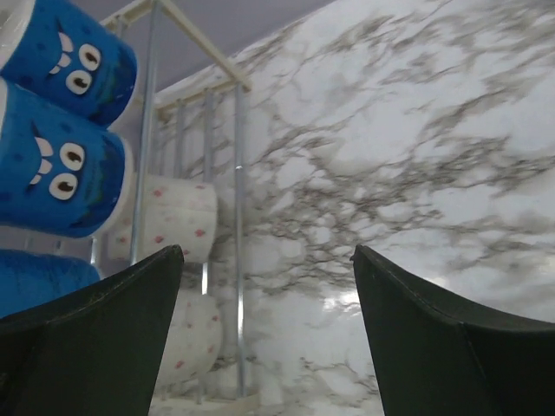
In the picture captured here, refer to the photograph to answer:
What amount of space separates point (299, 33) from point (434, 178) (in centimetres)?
31.3

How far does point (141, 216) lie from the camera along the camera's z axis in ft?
0.98

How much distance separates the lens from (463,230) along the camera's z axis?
0.35m

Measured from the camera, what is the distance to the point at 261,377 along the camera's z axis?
0.41 metres

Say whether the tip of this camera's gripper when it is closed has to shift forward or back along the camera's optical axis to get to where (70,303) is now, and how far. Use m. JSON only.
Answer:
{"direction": "back", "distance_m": 0.064}

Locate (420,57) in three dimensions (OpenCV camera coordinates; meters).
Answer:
(0.174, -0.192, 0.418)

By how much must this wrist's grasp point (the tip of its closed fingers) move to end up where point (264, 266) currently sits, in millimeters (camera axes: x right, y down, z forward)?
(-13, 52, 294)

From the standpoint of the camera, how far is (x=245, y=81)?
525 mm

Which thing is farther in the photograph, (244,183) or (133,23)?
(244,183)

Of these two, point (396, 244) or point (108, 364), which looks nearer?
point (108, 364)

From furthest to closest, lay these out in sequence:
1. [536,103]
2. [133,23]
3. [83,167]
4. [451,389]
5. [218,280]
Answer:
[218,280], [133,23], [536,103], [83,167], [451,389]

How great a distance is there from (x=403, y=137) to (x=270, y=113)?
7.86 inches

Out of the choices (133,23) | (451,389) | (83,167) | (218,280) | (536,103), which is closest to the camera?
(451,389)

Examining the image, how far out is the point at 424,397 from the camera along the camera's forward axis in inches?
3.16

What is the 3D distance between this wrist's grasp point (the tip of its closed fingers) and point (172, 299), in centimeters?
4.3

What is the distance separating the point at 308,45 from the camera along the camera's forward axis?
0.51m

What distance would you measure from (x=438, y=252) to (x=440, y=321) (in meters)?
0.31

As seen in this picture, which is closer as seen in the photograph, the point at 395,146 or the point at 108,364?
the point at 108,364

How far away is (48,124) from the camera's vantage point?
0.809ft

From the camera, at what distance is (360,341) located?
1.201 feet

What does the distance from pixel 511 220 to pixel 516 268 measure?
47 millimetres

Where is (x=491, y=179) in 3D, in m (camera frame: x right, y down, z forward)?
(0.219, -0.033, 0.348)

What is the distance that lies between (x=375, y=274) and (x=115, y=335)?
84mm

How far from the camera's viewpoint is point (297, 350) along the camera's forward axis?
0.40 m

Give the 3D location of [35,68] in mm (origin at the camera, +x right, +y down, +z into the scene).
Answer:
(-193, -114, 265)

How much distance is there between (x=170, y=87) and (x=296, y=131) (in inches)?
11.79

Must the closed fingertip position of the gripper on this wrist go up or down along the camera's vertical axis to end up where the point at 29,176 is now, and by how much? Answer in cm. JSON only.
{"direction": "up", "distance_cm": 4.4}
